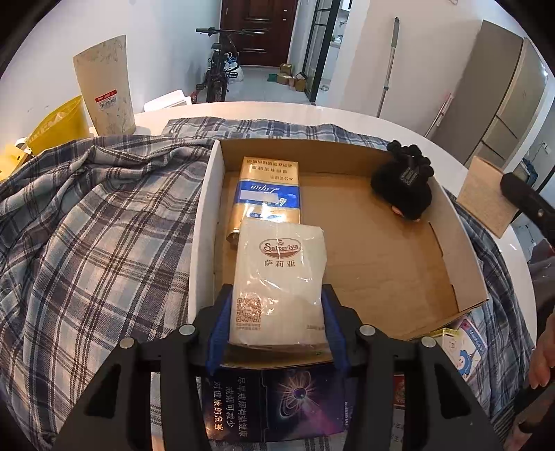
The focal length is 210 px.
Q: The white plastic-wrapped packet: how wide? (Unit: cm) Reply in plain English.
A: About 4.7 cm.
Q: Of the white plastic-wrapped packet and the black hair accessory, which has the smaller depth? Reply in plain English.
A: The white plastic-wrapped packet is closer to the camera.
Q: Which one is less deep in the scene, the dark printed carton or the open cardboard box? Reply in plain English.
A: Looks like the dark printed carton.
